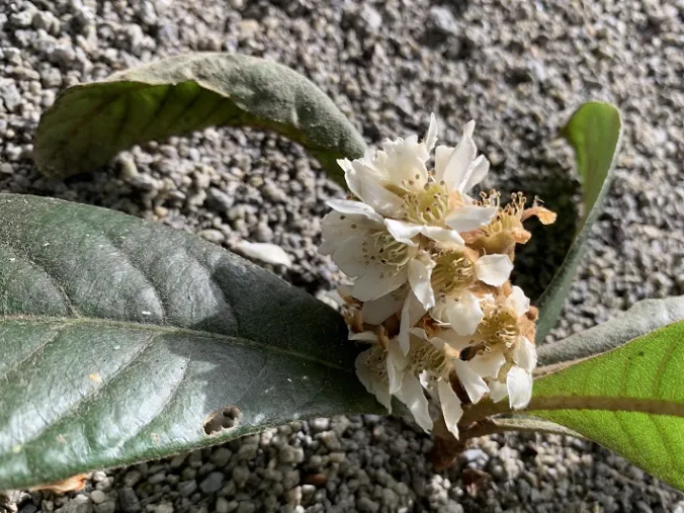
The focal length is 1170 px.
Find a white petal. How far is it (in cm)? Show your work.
Position in the image: (460, 160)
Edges: (449, 191), (473, 121)
Size in pixels = sqrt((473 - 449)^2 + (191 - 121)^2) = 74 px
Actual size: about 1.0 cm
Distance from the camera = focal length * actual size / size in pixels = 1170 * 1.0 / 74 = 15.8 cm
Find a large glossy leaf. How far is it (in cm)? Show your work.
Position in the image: (191, 110)
Edges: (39, 122), (334, 104)
Size in pixels = sqrt((334 - 39)^2 + (122 - 104)^2) = 296 px
Actual size: about 4.9 cm
Distance from the camera = focal length * actual size / size in pixels = 1170 * 4.9 / 296 = 19.4 cm
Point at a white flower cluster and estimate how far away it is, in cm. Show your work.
Position in the image: (432, 279)
Edges: (399, 140), (456, 434)
Size in pixels = sqrt((456 - 399)^2 + (434 - 140)^2) = 299 px
Actual size: about 4.2 cm
Distance from the camera = focal length * actual size / size in pixels = 1170 * 4.2 / 299 = 16.4 cm
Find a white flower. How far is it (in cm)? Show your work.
Position in the image: (423, 188)
Edges: (342, 168), (496, 208)
Size in pixels = sqrt((496 - 342)^2 + (208 - 168)^2) = 159 px
Actual size: about 2.2 cm
Distance from the camera = focal length * actual size / size in pixels = 1170 * 2.2 / 159 = 16.2 cm
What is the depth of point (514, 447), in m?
0.207
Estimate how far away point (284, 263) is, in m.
0.210
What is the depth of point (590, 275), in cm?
23.2
